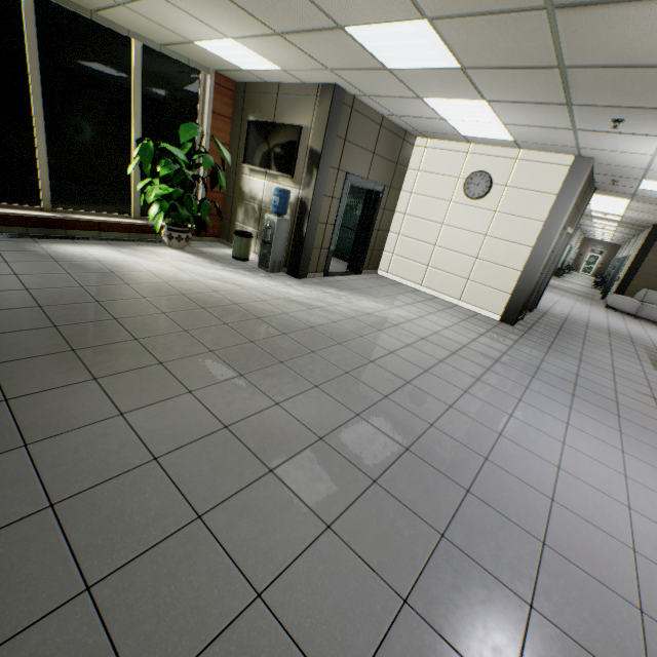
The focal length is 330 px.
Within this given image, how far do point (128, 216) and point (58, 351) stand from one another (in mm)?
4688

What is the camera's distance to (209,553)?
1597 mm

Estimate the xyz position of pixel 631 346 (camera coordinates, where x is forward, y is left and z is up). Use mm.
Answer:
(7879, -7276, -431)

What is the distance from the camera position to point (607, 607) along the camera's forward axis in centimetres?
181

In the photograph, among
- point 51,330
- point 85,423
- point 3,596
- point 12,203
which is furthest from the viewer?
point 12,203

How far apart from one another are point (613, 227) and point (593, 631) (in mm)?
20837

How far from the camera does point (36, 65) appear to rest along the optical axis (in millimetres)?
4711

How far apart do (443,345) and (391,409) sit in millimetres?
2275

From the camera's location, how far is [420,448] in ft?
8.78

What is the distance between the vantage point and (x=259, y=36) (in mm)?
4234

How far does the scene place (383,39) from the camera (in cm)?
349

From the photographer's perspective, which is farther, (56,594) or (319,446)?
(319,446)

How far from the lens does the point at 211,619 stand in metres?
1.37

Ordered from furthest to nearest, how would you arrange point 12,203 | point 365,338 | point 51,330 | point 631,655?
1. point 12,203
2. point 365,338
3. point 51,330
4. point 631,655

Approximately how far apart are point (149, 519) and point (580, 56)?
4.80 m

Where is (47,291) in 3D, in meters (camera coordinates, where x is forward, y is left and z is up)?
(3.67, 3.14, 0.42)

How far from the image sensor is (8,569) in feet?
4.49

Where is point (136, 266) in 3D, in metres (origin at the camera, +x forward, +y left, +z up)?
(5.05, 2.96, 0.96)

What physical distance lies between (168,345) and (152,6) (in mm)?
4347

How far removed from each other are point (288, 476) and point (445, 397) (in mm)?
2073

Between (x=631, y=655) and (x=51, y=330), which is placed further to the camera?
(x=51, y=330)

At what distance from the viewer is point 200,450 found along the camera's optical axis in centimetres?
215

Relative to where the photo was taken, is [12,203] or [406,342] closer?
[406,342]
